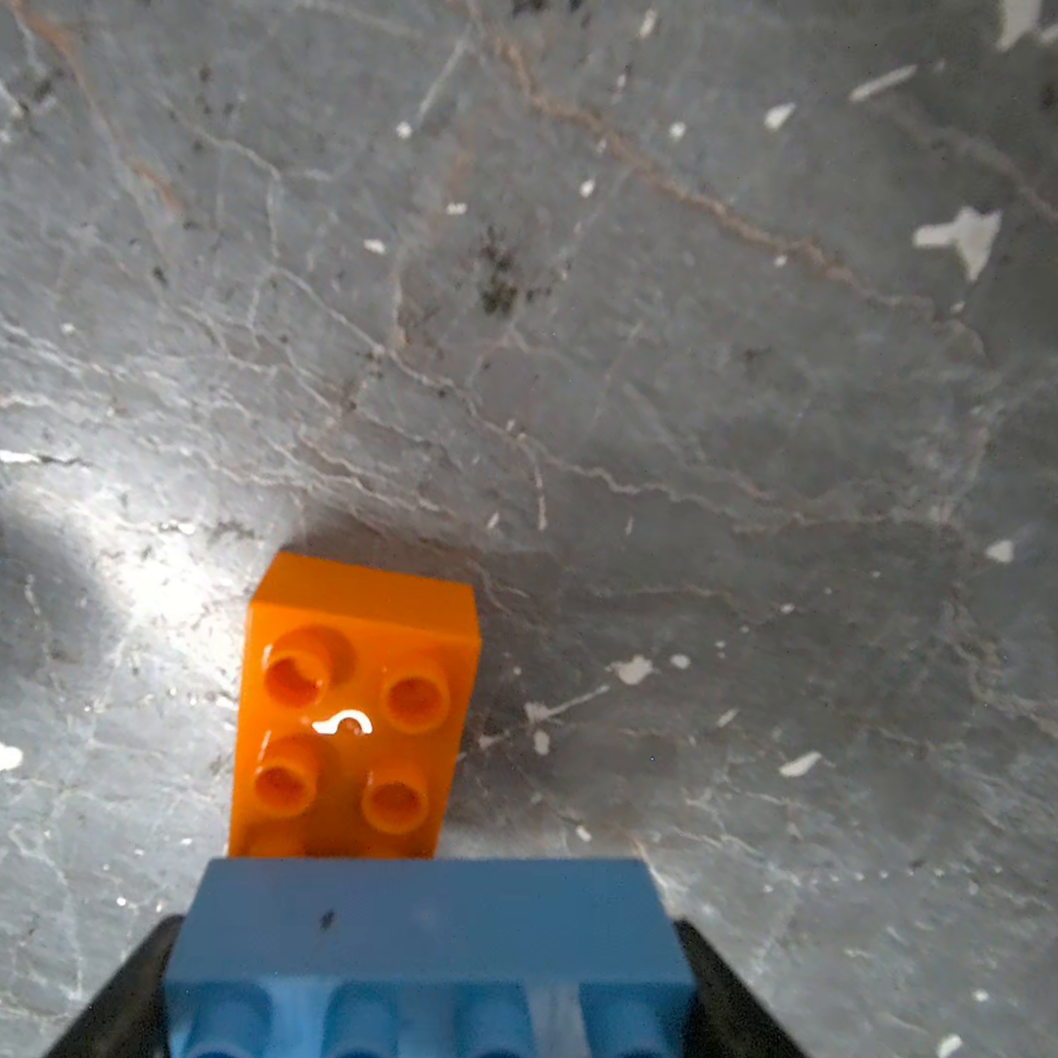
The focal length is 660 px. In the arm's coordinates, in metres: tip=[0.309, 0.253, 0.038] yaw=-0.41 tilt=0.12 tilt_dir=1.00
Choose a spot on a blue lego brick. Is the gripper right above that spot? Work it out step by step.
Blue lego brick: at (427, 994)
Spot straight below the gripper: (440, 951)
Error right in the image ≈ -0.002 m
Error up in the image ≈ 0.012 m, ignoring height (the point only appears below the landing spot because of the viewpoint)
Image right, in the arm's axes = (cos(yaw), sin(yaw)) = (cos(-0.41), sin(-0.41)) = (0.917, -0.399)
Image up, in the arm's axes = (-sin(yaw), cos(yaw)) = (0.399, 0.917)
Move = error right × image right + error up × image up = -0.002 × (0.917, -0.399) + 0.012 × (0.399, 0.917) = (0.003, 0.012) m
Goal = tip + move = (0.309, 0.253) + (0.003, 0.012) = (0.312, 0.265) m
Distance to move = √(0.003² + 0.012²) = 0.012 m
Lined up (within 0.02 m)? 0.012 < 0.02, so yes
